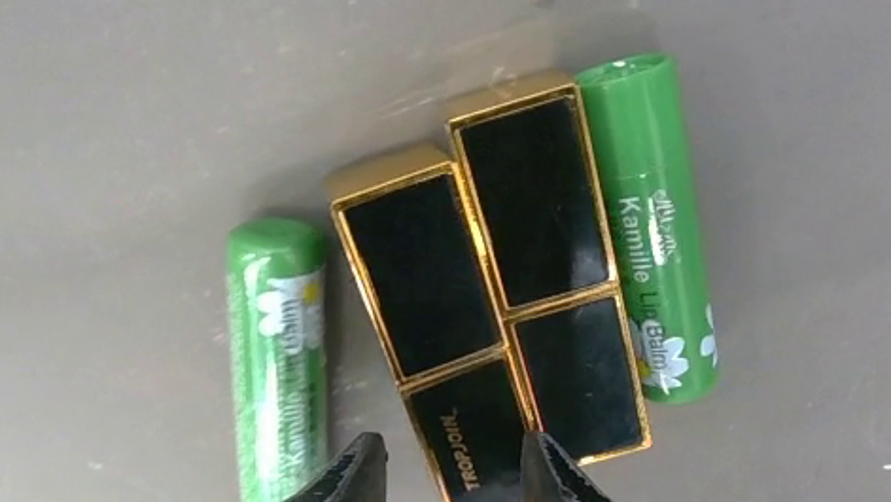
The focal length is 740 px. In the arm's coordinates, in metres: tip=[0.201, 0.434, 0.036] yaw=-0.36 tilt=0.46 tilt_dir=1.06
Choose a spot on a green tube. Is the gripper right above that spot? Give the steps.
Green tube: at (279, 360)
Going straight down, the gripper lands at: (452, 447)
Error right in the image ≈ -0.033 m
Error up in the image ≈ 0.017 m
Image right, in the arm's axes = (cos(yaw), sin(yaw)) = (cos(-0.36), sin(-0.36)) = (0.936, -0.352)
Image up, in the arm's axes = (-sin(yaw), cos(yaw)) = (0.352, 0.936)
Move = error right * image right + error up * image up = -0.033 * (0.936, -0.352) + 0.017 * (0.352, 0.936) = (-0.025, 0.028) m
Goal = tip + move = (0.201, 0.434) + (-0.025, 0.028) = (0.176, 0.462) m
Length of the move = sqrt((-0.025)^2 + 0.028^2) = 0.038 m
Lined up (within 0.02 m)? 0.038 >= 0.02, so no
